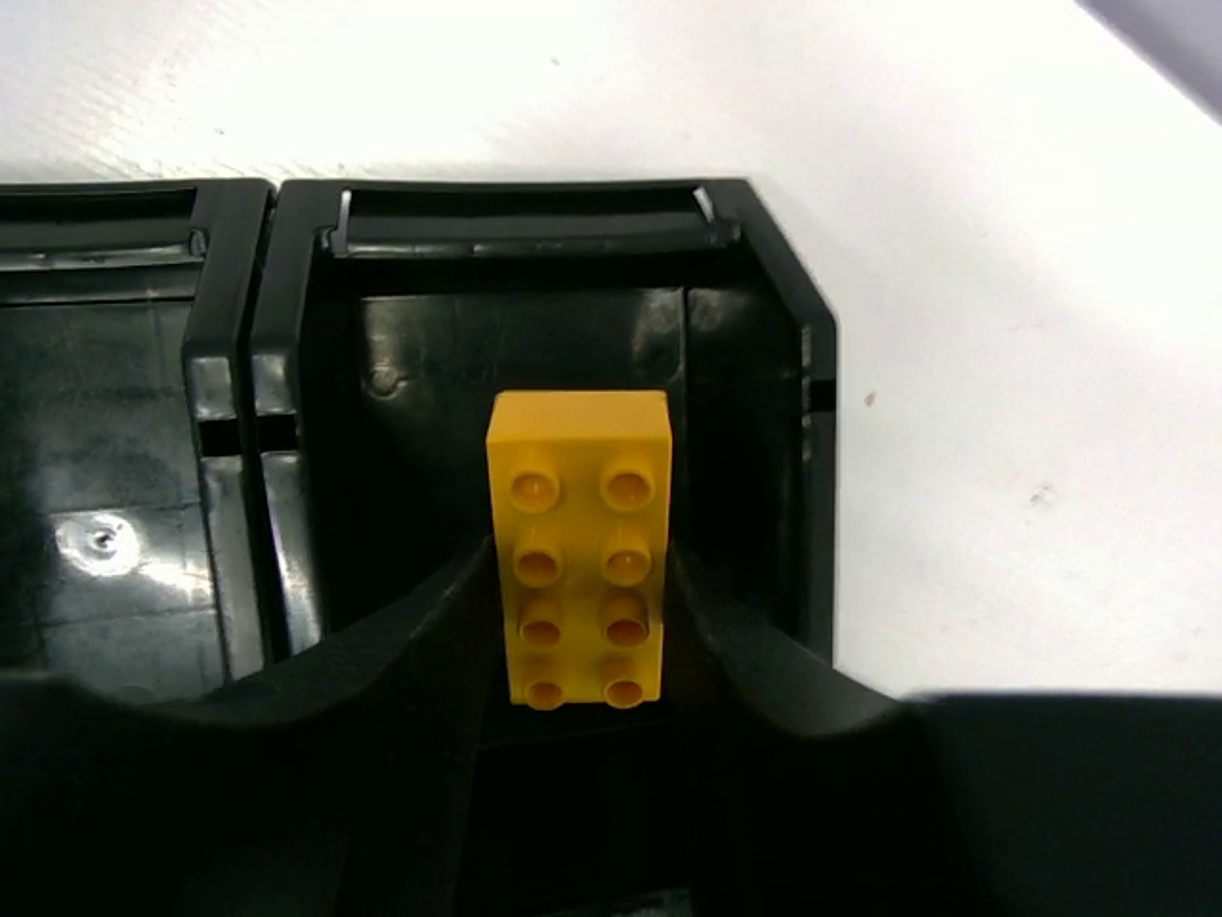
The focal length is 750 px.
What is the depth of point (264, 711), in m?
0.069
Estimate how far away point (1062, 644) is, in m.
0.288
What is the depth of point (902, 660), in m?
0.274
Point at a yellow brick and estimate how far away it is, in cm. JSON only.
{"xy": [579, 459], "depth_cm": 12.6}
